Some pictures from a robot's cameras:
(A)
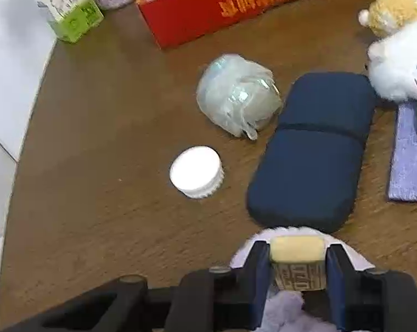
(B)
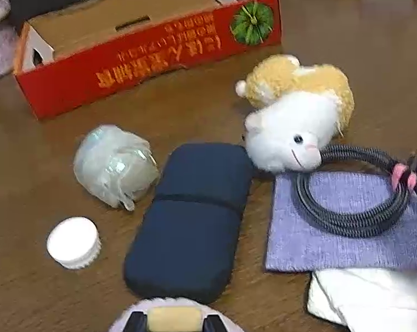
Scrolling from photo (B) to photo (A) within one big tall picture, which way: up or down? down
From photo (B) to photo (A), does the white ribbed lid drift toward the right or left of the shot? right
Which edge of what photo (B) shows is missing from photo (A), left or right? right
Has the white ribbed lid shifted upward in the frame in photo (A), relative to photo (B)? yes
